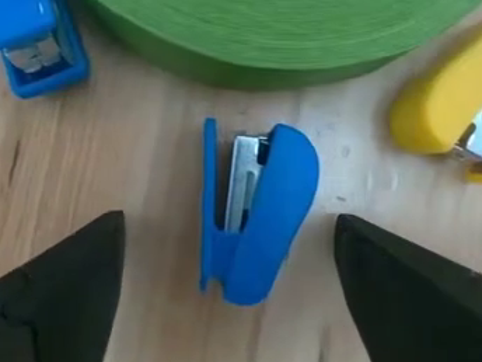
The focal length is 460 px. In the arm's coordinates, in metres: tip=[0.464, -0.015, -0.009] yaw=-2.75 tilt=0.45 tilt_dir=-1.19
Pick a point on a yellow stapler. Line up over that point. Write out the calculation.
Yellow stapler: at (465, 111)
Spot straight below the gripper: (235, 232)
Offset right in the image ≈ 0.048 m
Offset up in the image ≈ 0.027 m
Image right, in the arm's axes = (cos(yaw), sin(yaw)) = (cos(-2.75), sin(-2.75)) = (-0.924, -0.382)
Image up, in the arm's axes = (-sin(yaw), cos(yaw)) = (0.382, -0.924)
Move = offset right × image right + offset up × image up = 0.048 × (-0.924, -0.382) + 0.027 × (0.382, -0.924) = (-0.034, -0.043) m
Target = tip + move = (0.464, -0.015) + (-0.034, -0.043) = (0.430, -0.058) m
Distance to move = √((-0.034)² + (-0.043)²) = 0.055 m
Lined up before the move (within 0.02 m)? 0.055 ≥ 0.02, so no
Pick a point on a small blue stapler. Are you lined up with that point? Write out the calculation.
Small blue stapler: at (273, 178)
Spot straight below the gripper: (235, 232)
Offset right in the image ≈ 0.006 m
Offset up in the image ≈ 0.013 m
Image right, in the arm's axes = (cos(yaw), sin(yaw)) = (cos(-2.75), sin(-2.75)) = (-0.924, -0.382)
Image up, in the arm's axes = (-sin(yaw), cos(yaw)) = (0.382, -0.924)
Move = offset right × image right + offset up × image up = 0.006 × (-0.924, -0.382) + 0.013 × (0.382, -0.924) = (-0.001, -0.014) m
Target = tip + move = (0.464, -0.015) + (-0.001, -0.014) = (0.463, -0.029) m
Distance to move = √((-0.001)² + (-0.014)²) = 0.014 m
Lined up (within 0.02 m)? 0.014 < 0.02, so yes
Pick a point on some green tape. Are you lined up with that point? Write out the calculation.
Green tape: at (245, 27)
Spot straight below the gripper: (235, 232)
Offset right in the image ≈ 0.000 m
Offset up in the image ≈ 0.041 m
Image right, in the arm's axes = (cos(yaw), sin(yaw)) = (cos(-2.75), sin(-2.75)) = (-0.924, -0.382)
Image up, in the arm's axes = (-sin(yaw), cos(yaw)) = (0.382, -0.924)
Move = offset right × image right + offset up × image up = 0.000 × (-0.924, -0.382) + 0.041 × (0.382, -0.924) = (0.016, -0.038) m
Target = tip + move = (0.464, -0.015) + (0.016, -0.038) = (0.480, -0.053) m
Distance to move = √(0.016² + (-0.038)²) = 0.041 m
Lined up (within 0.02 m)? 0.041 ≥ 0.02, so no
